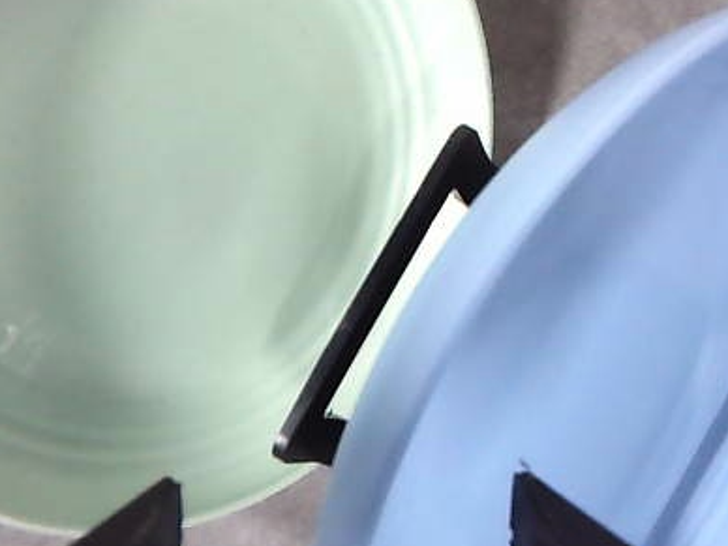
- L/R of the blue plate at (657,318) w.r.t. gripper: Right.
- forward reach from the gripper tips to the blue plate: 77 millimeters.
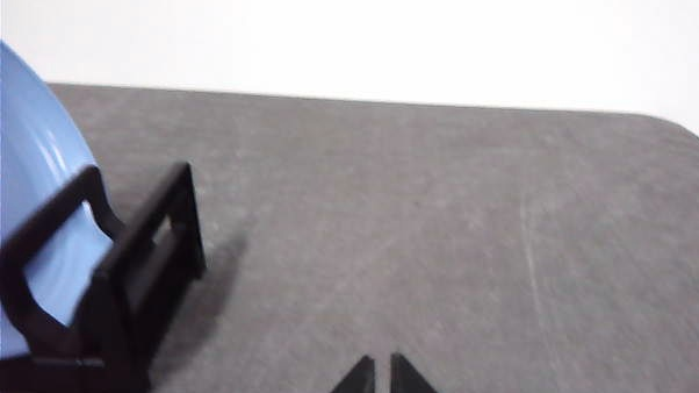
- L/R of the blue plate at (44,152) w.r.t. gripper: Left.
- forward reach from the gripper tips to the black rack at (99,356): 118 millimeters.
